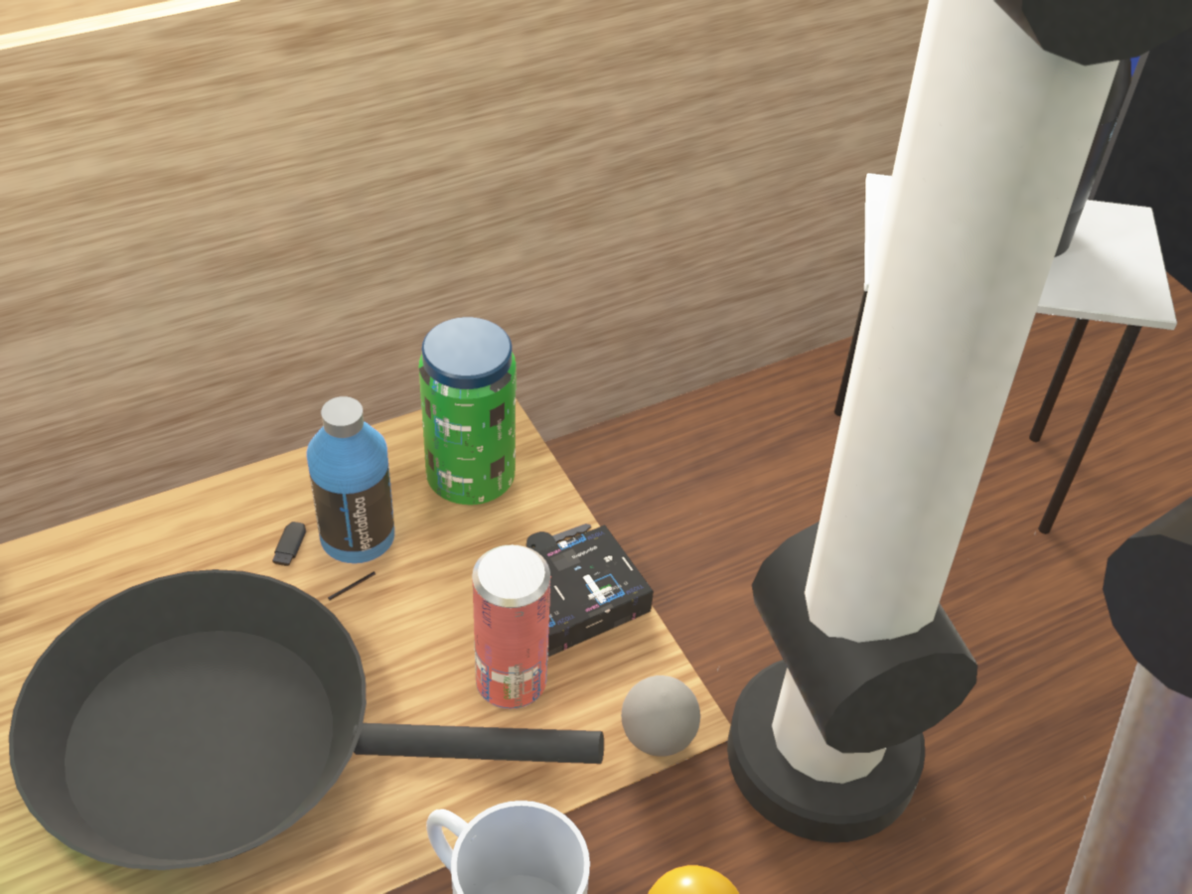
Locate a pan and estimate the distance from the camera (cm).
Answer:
(213, 721), 99.6 cm

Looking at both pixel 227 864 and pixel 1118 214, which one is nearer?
pixel 227 864

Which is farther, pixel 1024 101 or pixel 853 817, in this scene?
pixel 853 817

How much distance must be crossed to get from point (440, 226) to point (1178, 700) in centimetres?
95.3

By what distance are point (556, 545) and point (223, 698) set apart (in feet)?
0.903

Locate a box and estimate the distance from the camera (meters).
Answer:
(592, 588), 1.063 meters

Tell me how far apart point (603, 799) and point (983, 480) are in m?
0.456

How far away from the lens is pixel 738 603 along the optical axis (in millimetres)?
1097

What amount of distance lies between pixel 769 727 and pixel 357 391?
0.684m

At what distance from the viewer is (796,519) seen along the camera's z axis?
3.804 ft

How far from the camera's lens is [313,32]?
117.1 centimetres

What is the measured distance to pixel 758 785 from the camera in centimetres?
95.0

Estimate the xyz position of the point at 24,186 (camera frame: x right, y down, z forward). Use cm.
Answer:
(-47.1, -21.5, 114.2)

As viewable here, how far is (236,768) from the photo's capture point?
97.1 cm

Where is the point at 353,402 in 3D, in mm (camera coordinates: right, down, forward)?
(-180, -33, 1026)

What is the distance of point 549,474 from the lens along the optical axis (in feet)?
3.867

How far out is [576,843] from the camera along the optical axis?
853 millimetres

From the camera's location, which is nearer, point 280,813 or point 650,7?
point 280,813

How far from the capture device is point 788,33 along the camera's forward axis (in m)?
1.429
